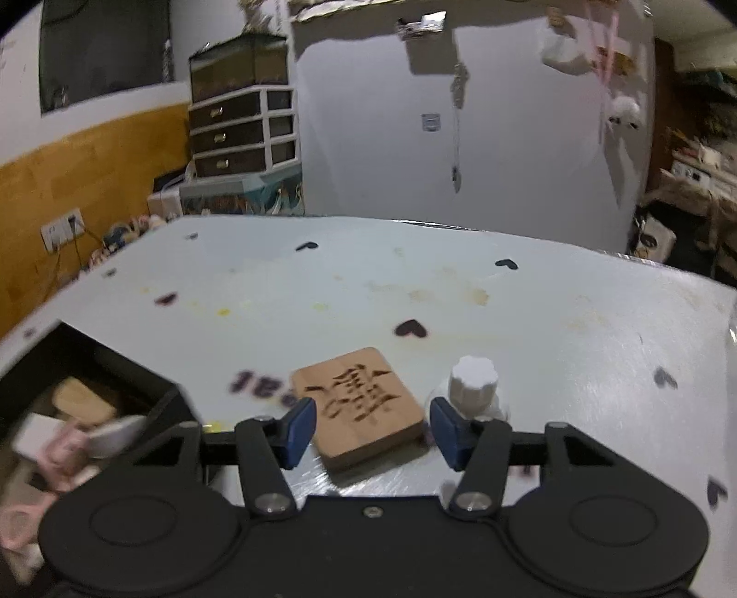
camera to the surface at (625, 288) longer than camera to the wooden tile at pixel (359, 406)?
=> yes
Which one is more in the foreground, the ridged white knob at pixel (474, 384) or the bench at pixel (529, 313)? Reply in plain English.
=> The ridged white knob, it seems.
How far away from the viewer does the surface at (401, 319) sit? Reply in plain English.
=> It's about 0.303 m away.
